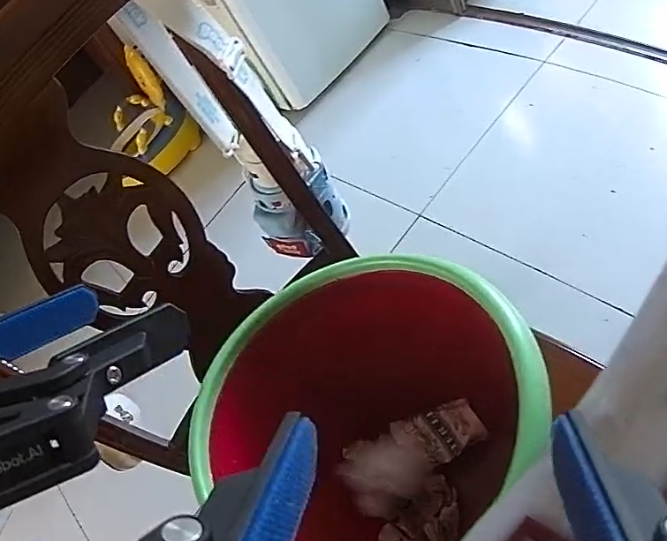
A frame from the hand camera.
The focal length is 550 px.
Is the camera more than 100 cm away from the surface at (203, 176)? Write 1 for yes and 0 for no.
1
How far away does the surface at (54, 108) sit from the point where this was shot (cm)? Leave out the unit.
42.1
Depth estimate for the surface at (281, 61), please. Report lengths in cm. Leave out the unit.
151.7
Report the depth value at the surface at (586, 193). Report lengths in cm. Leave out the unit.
108.9
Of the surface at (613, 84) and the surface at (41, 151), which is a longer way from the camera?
surface at (613, 84)
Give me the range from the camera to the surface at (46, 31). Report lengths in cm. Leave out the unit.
38.7
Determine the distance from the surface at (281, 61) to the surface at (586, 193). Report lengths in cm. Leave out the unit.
94.2
